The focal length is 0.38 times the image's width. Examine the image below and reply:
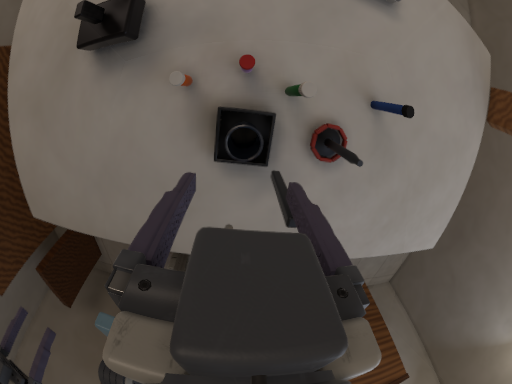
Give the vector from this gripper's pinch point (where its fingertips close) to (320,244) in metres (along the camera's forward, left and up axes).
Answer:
(-0.071, -0.047, -0.034)

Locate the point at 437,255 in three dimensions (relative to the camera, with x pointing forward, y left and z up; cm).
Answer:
(142.5, -207.1, -72.5)

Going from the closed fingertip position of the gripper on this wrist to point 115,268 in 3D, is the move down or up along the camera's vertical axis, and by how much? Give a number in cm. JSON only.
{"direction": "down", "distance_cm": 3.7}

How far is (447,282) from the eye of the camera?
1181 mm

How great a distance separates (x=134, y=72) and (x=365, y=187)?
0.547 m

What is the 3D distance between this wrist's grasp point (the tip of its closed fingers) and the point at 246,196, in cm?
22.9

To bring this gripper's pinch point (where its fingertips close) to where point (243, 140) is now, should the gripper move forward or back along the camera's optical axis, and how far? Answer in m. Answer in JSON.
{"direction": "forward", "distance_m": 0.156}

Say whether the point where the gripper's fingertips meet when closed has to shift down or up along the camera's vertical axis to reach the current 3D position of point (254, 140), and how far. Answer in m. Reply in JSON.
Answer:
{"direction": "up", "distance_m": 0.083}

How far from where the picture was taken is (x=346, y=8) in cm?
22.0

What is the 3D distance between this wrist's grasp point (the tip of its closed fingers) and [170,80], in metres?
0.200

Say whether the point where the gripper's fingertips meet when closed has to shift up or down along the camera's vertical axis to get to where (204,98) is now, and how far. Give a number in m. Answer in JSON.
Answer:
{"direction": "up", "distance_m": 0.157}

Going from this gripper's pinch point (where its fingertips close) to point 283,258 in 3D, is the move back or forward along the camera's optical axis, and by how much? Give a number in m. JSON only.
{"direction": "back", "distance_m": 0.126}

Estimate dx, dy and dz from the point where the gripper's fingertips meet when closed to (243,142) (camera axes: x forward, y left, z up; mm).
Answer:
(158, 10, 80)

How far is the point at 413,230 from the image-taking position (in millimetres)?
499

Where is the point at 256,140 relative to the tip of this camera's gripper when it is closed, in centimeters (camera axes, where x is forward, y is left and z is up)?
(15.2, -1.3, 8.2)

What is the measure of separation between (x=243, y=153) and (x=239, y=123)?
50 mm

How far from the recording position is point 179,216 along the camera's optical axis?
11.5 cm

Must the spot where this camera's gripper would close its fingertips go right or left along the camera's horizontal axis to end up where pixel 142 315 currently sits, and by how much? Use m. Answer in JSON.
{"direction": "left", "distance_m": 0.021}

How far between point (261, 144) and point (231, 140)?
71 mm

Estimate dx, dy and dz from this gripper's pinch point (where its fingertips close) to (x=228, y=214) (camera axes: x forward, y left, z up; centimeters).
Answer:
(24.7, 4.8, -5.4)
